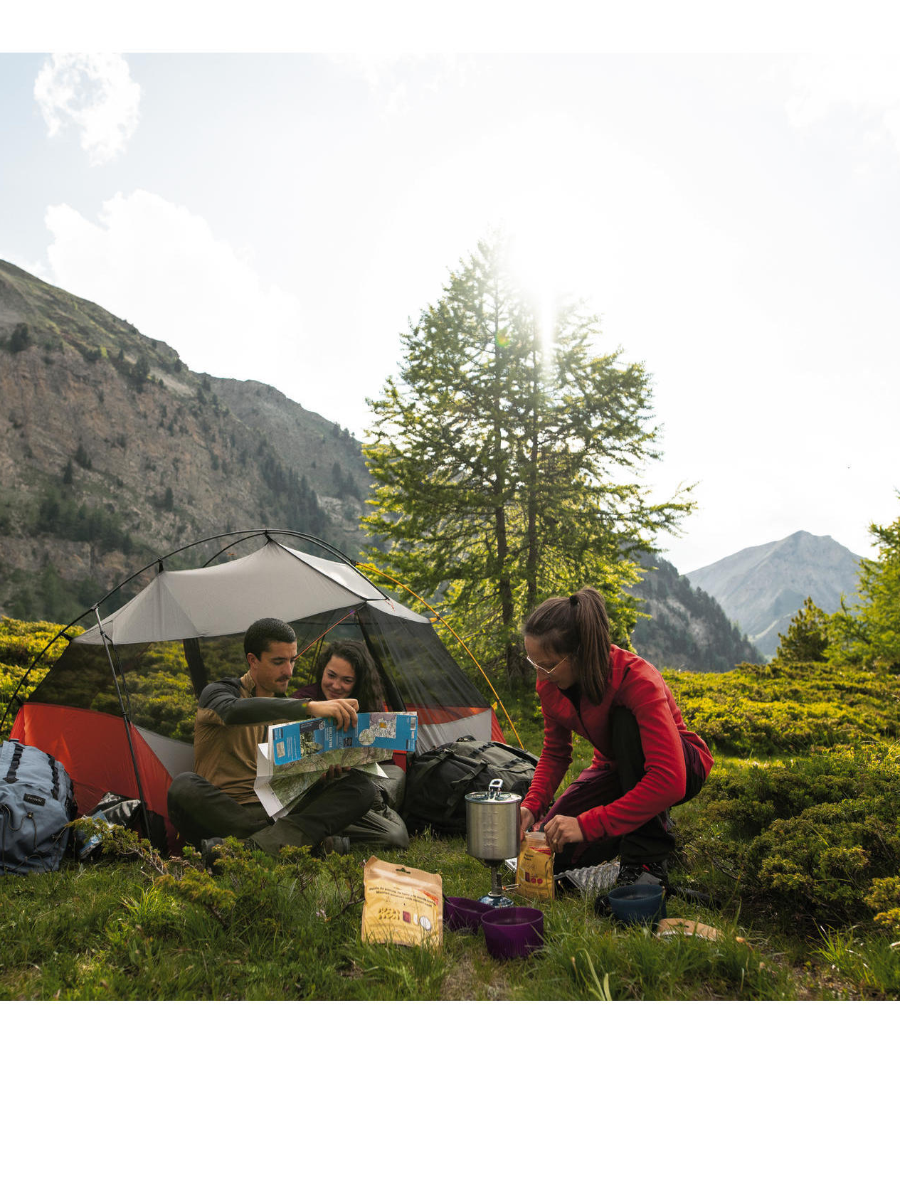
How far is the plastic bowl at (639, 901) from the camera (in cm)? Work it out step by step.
Edges: (607, 901), (664, 901)
Physical size ~ 26.1 cm
Size in the image = 664 - 607 = 57 px
Focal length ~ 720 px
Distance = focal length * physical size / size in the image = 720 * 26.1 / 57 = 329.7 cm
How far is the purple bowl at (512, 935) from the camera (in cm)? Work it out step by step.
Edges: (483, 931), (543, 931)
Physical size ~ 25.9 cm
Size in the image = 543 - 483 = 60 px
Distance = focal length * physical size / size in the image = 720 * 25.9 / 60 = 310.8 cm
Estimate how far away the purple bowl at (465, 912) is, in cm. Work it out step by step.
Edges: (443, 907), (494, 907)
Physical size ~ 23.8 cm
Size in the image = 494 - 443 = 51 px
Distance = focal length * physical size / size in the image = 720 * 23.8 / 51 = 336.0 cm
